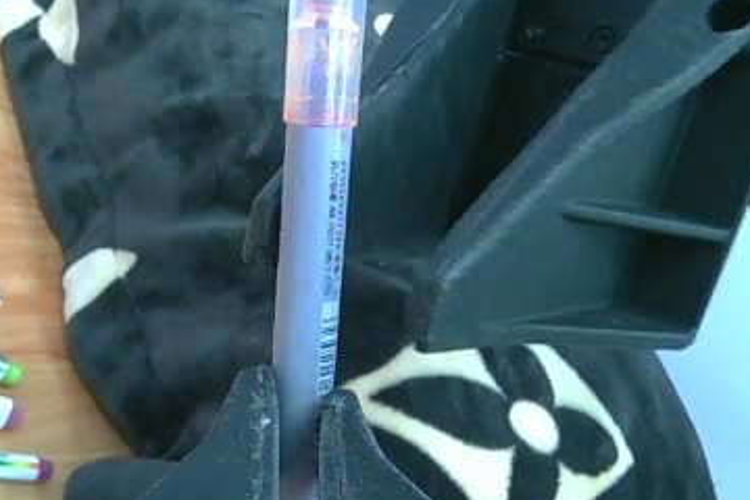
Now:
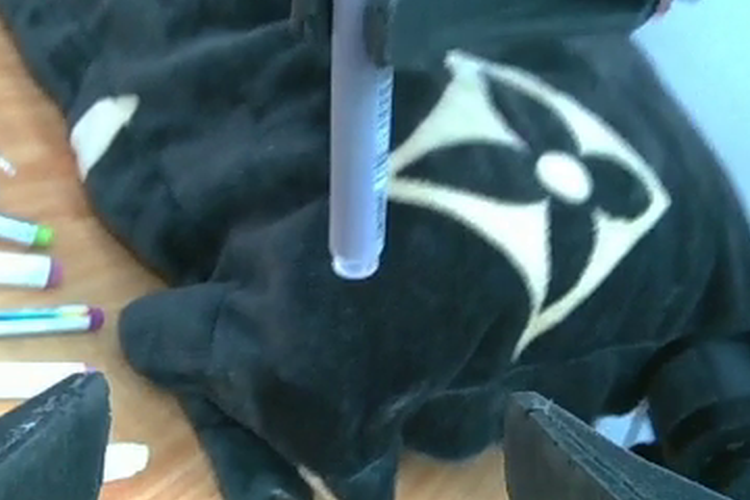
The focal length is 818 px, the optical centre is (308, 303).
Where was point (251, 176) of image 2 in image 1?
[230, 361]
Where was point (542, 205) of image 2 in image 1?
[509, 452]
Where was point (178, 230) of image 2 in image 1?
[148, 395]
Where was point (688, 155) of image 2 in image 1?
[658, 413]
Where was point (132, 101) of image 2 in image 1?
[130, 257]
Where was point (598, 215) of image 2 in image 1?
[563, 468]
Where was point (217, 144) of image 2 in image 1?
[204, 320]
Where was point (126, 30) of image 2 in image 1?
[140, 187]
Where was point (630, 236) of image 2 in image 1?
[590, 492]
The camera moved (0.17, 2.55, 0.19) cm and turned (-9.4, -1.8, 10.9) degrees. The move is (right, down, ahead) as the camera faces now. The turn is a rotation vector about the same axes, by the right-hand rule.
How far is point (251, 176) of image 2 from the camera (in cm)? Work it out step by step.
In image 1: (230, 361)
Lens distortion: small
Corrected for the turn = (230, 361) rotated by (9.4, 1.8, -10.9) degrees = (255, 239)
Shift in y = 239 − 176 = 63 px
Pixels from centre = 239 − 303 = -64 px
Depth = (focal length × move down − pixels from centre × move ahead) / shift = (818 × 2.55 − (-64) × 0.19) / 63 = (2085.9 − (-12.16)) / 63 = 2098.06 / 63 = 33.3 cm
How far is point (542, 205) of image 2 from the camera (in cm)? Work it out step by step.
In image 1: (509, 452)
Lens distortion: small
Corrected for the turn = (509, 452) rotated by (9.4, 1.8, -10.9) degrees = (546, 275)
Shift in y = 275 − 205 = 70 px
Pixels from centre = 275 − 303 = -28 px
Depth = (focal length × move down − pixels from centre × move ahead) / shift = (818 × 2.55 − (-28) × 0.19) / 70 = (2085.9 − (-5.32)) / 70 = 2091.22 / 70 = 29.9 cm
